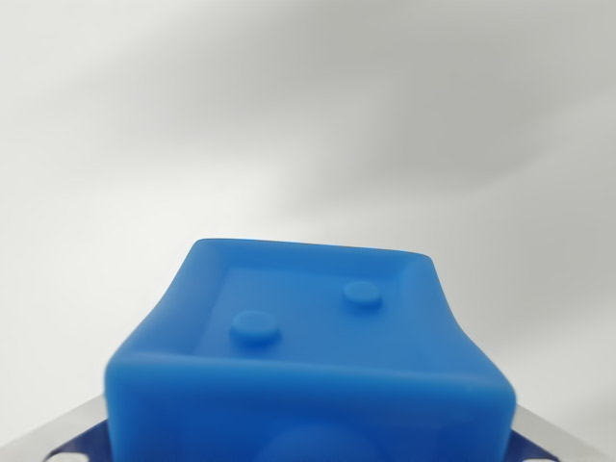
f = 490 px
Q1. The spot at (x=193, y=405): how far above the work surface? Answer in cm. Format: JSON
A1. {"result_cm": 16.1}

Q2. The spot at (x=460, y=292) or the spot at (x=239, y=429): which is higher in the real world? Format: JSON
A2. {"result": "spot at (x=239, y=429)"}

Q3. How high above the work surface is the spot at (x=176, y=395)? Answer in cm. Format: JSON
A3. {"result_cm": 16.1}

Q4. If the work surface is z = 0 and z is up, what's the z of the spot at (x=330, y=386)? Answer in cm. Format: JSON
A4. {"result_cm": 16.0}

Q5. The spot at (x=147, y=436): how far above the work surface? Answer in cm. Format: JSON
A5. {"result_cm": 16.1}

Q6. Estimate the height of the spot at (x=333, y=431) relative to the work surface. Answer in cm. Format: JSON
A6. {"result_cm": 16.1}

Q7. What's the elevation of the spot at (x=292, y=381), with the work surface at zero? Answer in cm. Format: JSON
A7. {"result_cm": 16.0}

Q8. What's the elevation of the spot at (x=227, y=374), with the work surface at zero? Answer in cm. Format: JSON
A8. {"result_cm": 16.0}

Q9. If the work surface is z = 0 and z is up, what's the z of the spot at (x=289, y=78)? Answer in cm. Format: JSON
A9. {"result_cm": 0.0}

